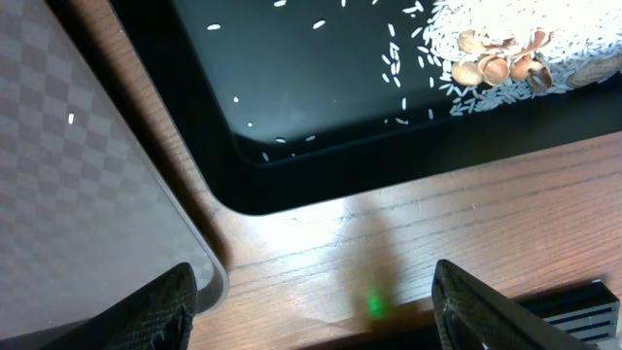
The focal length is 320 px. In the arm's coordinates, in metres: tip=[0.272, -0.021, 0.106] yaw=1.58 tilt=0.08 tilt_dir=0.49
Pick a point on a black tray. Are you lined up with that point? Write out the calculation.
Black tray: pixel (301, 72)
Going straight down, the gripper lands at: (302, 138)
Offset right in the image ≈ 0.000 m
Offset up in the image ≈ 0.041 m
Image right, in the arm's axes = (cos(yaw), sin(yaw)) = (cos(1.58), sin(1.58)) = (-0.009, 1.000)
Image up, in the arm's axes = (-sin(yaw), cos(yaw)) = (-1.000, -0.009)
Move = offset right × image right + offset up × image up = 0.000 × (-0.009, 1.000) + 0.041 × (-1.000, -0.009) = (-0.041, 0.000) m
Goal = tip + move = (0.272, -0.021) + (-0.041, 0.000) = (0.231, -0.021) m
Length of the move = √((-0.041)² + 0.000²) = 0.041 m
Lined up (within 0.02 m)? 0.041 ≥ 0.02, so no
